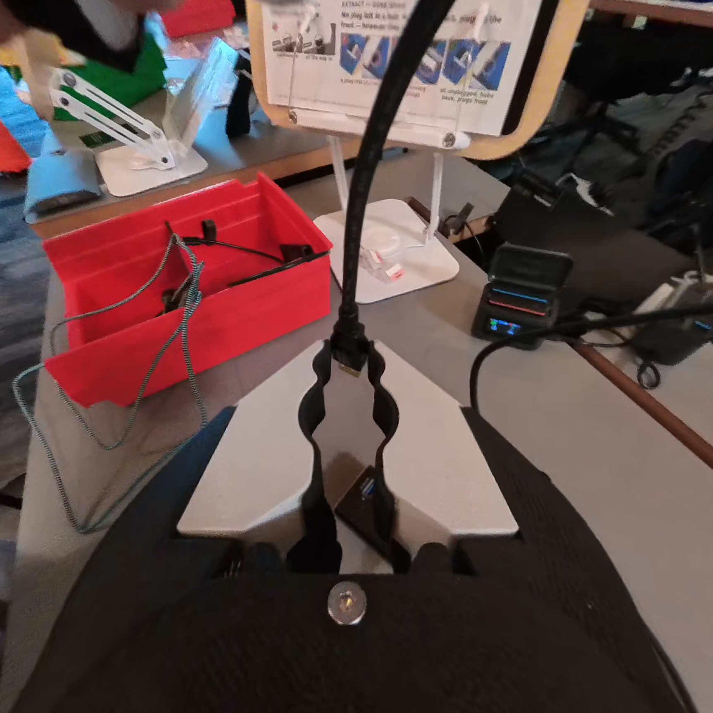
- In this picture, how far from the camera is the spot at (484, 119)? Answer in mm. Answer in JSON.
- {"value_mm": 328}
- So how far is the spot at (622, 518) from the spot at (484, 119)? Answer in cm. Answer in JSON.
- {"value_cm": 37.5}
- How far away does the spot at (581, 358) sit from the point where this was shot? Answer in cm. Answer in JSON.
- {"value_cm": 37.2}
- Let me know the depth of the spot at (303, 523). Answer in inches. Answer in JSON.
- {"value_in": 2.8}
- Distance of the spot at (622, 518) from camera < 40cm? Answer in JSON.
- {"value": true}
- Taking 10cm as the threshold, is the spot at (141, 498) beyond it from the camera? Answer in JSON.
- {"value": false}
